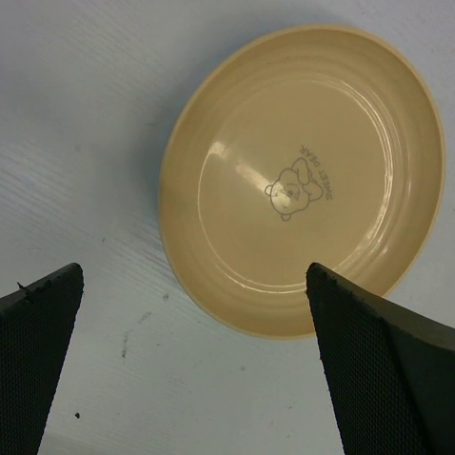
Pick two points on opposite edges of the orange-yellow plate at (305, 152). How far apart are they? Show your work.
Actual size ≈ 19.2 cm
Opposite edges: (166, 252), (432, 104)
Size in the image = sqrt((432 - 166)^2 + (252 - 104)^2) = 304 px
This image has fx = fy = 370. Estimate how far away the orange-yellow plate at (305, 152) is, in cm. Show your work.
Depth = focal length * actual size / size in the image = 370 * 19.2 / 304 = 23.4 cm
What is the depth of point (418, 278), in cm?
31.0
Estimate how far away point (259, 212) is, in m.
0.250
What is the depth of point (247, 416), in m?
0.316
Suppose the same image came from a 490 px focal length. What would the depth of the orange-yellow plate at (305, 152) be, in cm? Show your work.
Depth = focal length * actual size / size in the image = 490 * 19.2 / 304 = 30.9 cm
